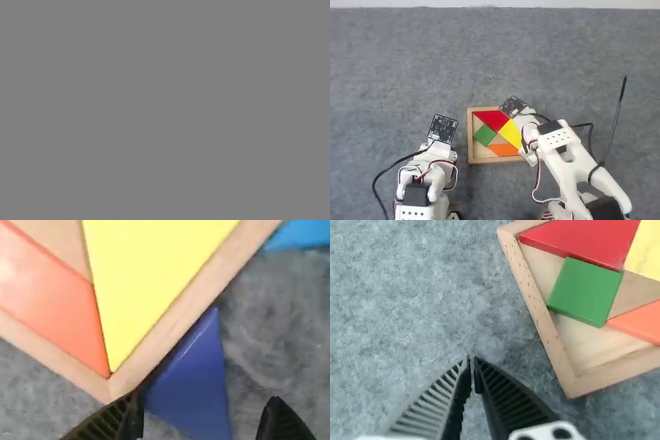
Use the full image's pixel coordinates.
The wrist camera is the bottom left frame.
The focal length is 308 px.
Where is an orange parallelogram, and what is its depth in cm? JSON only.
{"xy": [35, 283], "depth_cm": 10.2}
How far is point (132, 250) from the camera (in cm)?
9.9
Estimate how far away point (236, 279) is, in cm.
11.1
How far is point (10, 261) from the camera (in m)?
0.100
